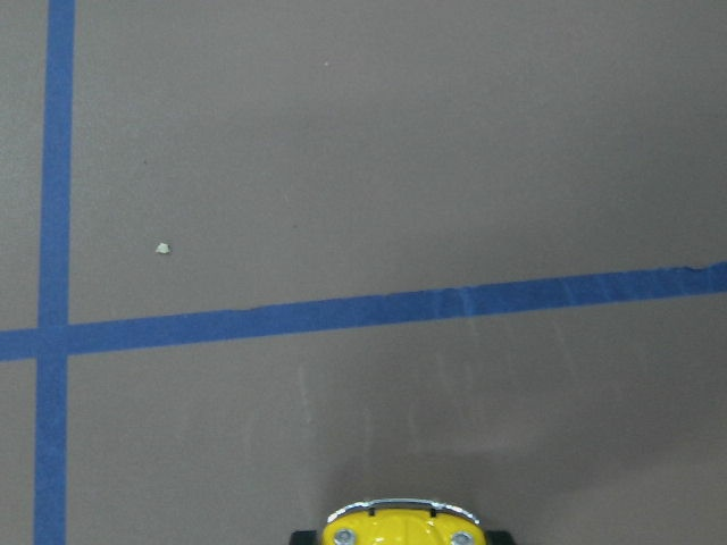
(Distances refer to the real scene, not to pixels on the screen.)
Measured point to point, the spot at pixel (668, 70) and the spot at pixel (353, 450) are 0.178 metres apart.
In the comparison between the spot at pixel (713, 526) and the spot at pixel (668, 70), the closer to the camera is the spot at pixel (713, 526).
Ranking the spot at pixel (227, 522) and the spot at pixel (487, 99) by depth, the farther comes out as the spot at pixel (487, 99).
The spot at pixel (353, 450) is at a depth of 0.170 metres.
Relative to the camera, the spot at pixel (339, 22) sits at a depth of 0.201 metres.
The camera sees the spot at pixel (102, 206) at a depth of 0.188 metres.
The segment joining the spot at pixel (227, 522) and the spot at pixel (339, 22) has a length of 0.181 metres.
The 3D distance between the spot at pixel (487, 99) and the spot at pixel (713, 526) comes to 0.159 metres.
